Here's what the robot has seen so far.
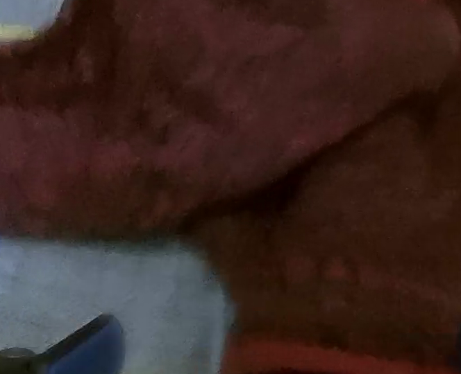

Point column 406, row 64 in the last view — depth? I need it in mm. 262 mm
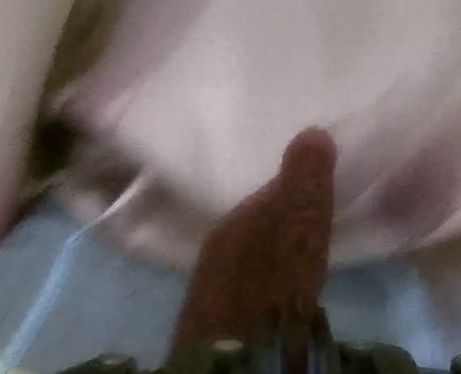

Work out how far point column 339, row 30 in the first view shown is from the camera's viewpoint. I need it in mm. 250 mm
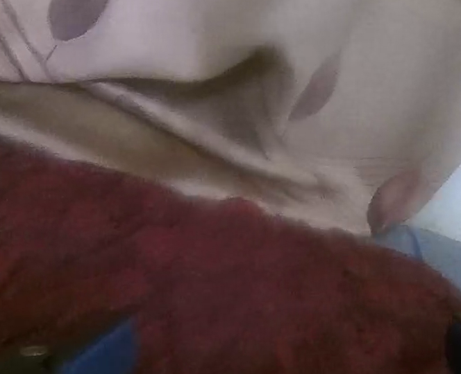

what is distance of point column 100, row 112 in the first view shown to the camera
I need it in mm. 232 mm
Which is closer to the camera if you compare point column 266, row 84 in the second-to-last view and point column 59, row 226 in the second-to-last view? point column 266, row 84 in the second-to-last view
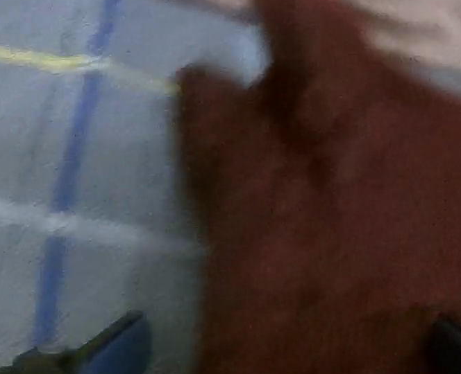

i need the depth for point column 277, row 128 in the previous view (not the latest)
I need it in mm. 464 mm
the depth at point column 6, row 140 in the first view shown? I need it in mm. 223 mm
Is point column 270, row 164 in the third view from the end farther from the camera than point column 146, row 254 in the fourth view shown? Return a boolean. true
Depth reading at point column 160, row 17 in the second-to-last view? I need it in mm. 399 mm
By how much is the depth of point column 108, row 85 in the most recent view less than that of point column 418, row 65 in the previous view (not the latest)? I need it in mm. 196 mm
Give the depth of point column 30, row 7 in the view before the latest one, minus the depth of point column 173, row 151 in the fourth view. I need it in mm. 125 mm
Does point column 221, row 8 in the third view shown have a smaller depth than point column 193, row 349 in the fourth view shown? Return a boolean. false
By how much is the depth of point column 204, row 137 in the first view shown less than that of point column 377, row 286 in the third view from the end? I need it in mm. 65 mm
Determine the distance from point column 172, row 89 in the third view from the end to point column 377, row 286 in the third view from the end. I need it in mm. 162 mm
